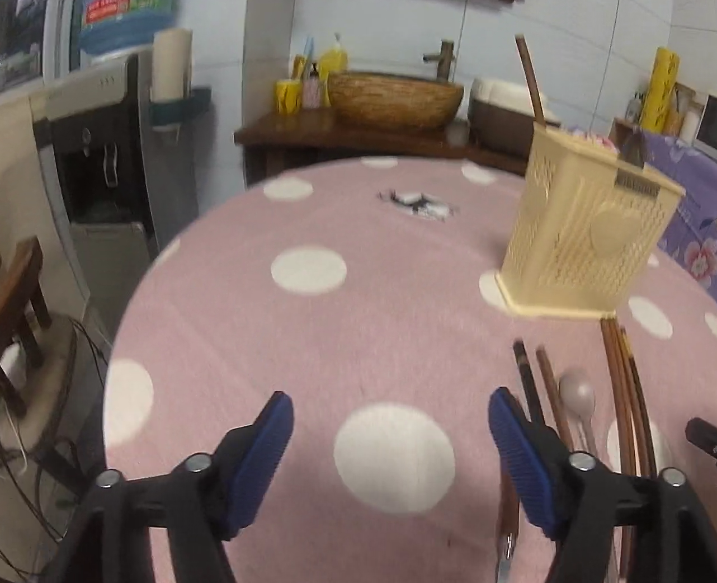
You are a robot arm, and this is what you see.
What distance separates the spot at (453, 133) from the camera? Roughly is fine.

Approx. 34 inches

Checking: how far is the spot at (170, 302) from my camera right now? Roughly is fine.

Approx. 10 inches

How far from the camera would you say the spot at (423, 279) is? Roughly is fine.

Approx. 12 inches

